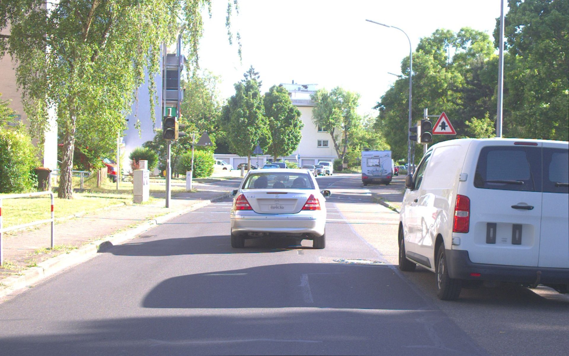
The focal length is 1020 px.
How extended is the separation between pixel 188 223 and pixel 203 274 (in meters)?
11.8

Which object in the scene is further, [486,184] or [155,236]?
[155,236]

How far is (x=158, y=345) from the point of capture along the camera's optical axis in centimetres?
860

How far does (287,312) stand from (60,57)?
66.1 ft

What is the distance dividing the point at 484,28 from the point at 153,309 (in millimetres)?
68927

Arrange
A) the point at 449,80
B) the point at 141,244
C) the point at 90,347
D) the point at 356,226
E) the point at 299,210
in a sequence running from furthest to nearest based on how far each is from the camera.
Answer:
the point at 449,80 → the point at 356,226 → the point at 141,244 → the point at 299,210 → the point at 90,347

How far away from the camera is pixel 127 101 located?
105ft

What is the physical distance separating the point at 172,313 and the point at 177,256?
6.62m

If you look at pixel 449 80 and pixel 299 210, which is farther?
pixel 449 80

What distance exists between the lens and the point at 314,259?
16.1 meters

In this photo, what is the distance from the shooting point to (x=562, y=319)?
10649mm

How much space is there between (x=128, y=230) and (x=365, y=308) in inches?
461

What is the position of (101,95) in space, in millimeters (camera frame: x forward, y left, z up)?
(30218, 5395, 2340)

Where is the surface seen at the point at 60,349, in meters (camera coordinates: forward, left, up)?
(8.34, 1.82, -1.42)

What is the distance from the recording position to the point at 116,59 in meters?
31.1

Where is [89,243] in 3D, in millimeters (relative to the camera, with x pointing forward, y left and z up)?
(18042, 3428, -1222)

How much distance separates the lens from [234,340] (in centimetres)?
876

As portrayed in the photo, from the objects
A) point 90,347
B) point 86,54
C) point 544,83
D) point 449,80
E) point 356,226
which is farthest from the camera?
point 449,80

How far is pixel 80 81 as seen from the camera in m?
29.6

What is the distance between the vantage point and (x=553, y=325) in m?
10.3

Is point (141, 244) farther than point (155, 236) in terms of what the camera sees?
No

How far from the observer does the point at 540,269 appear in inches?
433

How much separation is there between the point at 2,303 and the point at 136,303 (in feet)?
4.98
